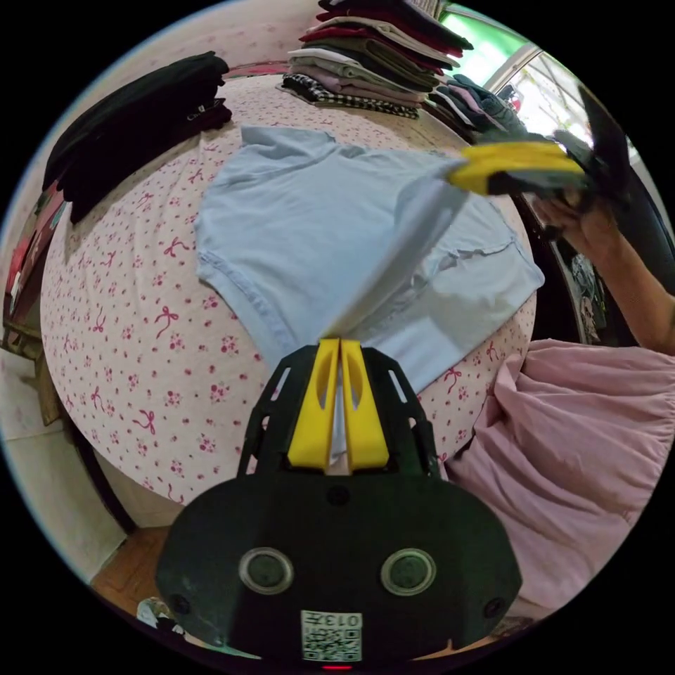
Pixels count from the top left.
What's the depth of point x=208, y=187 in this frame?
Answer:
16.2 cm
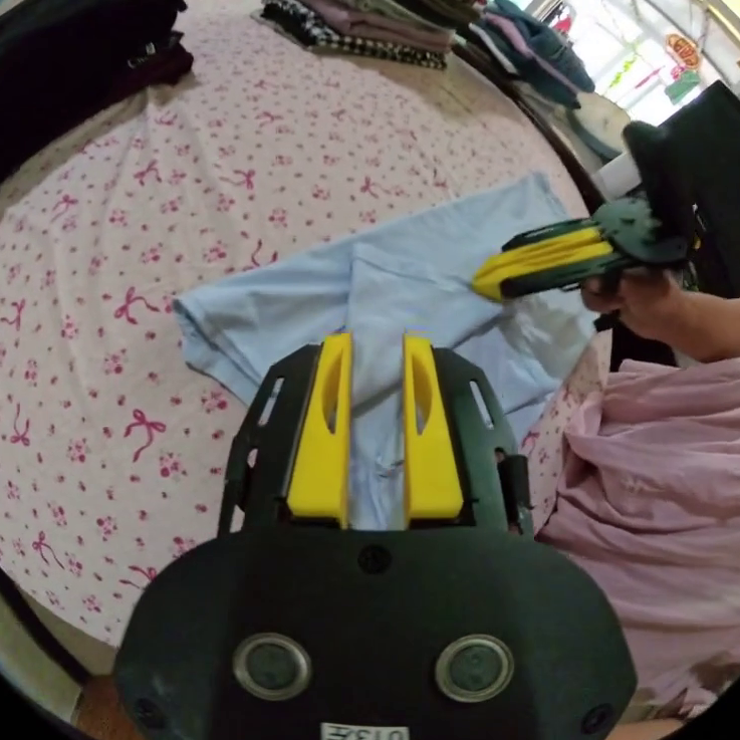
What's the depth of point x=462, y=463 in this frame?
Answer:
7.3 cm
